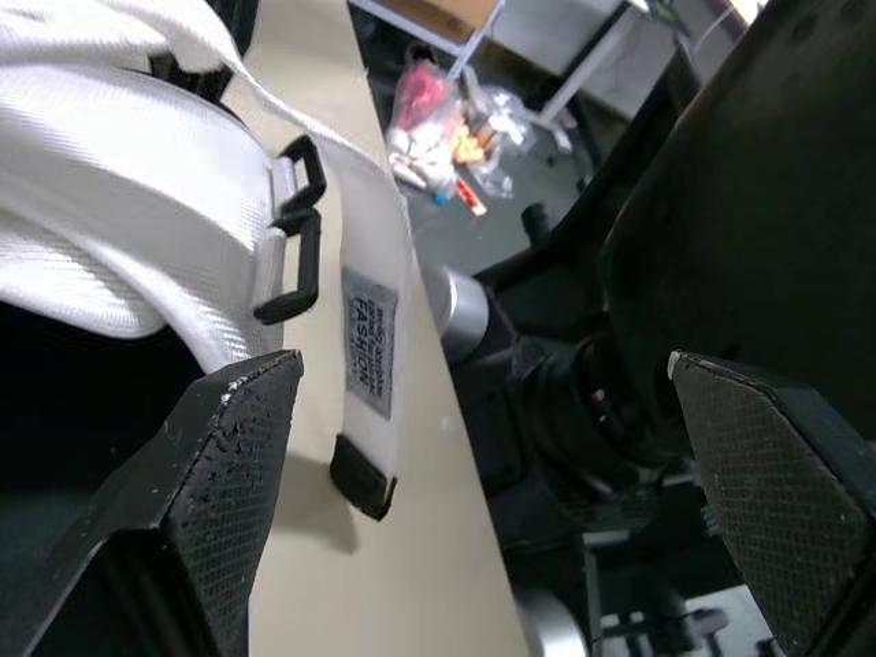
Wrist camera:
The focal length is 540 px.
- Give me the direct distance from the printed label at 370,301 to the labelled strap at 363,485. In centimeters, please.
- Looks like 5.8cm.
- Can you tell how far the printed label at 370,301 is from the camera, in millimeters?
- 135mm.
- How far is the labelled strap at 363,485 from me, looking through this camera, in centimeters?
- That's 15.9cm.
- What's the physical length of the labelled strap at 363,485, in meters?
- Around 0.023m, longest side.
